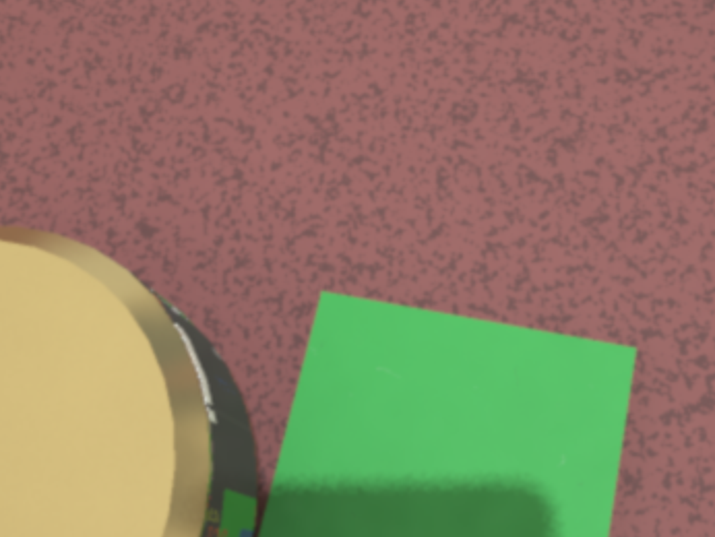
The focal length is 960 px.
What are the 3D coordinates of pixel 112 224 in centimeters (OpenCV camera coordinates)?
(-5.0, -0.9, 19.6)

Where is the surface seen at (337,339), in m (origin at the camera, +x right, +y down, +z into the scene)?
(-0.004, 0.013, 0.176)

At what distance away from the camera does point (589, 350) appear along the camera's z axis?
0.550 ft

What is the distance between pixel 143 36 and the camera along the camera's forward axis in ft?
0.69

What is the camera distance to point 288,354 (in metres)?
0.18

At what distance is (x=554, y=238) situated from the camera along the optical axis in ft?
0.59

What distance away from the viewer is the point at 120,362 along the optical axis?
0.15 meters

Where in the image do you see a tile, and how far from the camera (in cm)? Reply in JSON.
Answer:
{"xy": [443, 482], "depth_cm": 16.5}

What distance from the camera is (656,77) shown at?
18.6 centimetres

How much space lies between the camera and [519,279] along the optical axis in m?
0.18

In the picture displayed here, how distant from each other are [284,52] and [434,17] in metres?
0.03

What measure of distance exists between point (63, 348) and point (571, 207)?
94 mm

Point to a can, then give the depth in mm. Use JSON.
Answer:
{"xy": [44, 453], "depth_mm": 146}

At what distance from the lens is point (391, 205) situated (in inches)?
7.35
